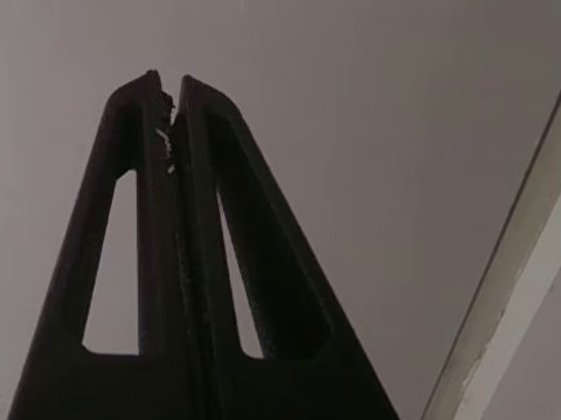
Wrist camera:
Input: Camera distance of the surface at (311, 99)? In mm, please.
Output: 655 millimeters.
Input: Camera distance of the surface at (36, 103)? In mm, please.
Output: 633 millimeters.
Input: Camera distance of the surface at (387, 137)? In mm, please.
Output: 690 millimeters.
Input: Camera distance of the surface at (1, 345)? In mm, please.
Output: 854 millimeters.
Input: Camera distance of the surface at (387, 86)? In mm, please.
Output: 654 millimeters.
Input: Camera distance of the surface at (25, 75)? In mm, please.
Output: 611 millimeters.
